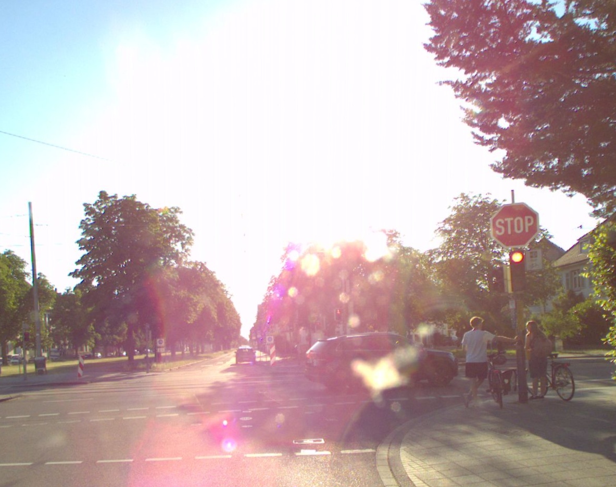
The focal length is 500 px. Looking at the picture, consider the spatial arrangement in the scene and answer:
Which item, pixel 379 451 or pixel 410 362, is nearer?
pixel 379 451

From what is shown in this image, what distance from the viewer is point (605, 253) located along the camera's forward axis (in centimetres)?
950

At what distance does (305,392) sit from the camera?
14373 mm

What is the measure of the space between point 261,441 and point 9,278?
61.0m

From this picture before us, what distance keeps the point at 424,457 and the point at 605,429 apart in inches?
105

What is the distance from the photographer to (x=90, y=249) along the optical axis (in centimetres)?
3723

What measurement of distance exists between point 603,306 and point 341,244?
28000 mm

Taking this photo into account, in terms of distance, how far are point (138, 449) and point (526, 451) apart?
5.37m

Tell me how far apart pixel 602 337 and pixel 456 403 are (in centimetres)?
347

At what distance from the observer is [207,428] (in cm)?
884

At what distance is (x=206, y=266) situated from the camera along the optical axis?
5051 cm

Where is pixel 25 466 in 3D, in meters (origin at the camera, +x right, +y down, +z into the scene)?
(-3.80, 2.89, 6.00)

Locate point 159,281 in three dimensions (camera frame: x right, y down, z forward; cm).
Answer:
(-1123, 276, 3702)

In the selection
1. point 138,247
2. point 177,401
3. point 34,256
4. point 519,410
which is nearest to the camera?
point 519,410

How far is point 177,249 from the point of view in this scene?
52.6m

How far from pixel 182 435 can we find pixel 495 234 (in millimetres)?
7424

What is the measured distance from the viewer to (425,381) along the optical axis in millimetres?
14743

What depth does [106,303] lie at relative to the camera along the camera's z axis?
35.7 meters

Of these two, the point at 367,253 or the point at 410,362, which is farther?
the point at 367,253

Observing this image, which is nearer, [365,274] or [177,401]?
[177,401]

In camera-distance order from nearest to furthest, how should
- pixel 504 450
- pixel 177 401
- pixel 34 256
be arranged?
1. pixel 504 450
2. pixel 177 401
3. pixel 34 256

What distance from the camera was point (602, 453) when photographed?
575 centimetres

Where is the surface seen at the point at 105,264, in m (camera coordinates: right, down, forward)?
(-14.55, 1.39, 35.30)
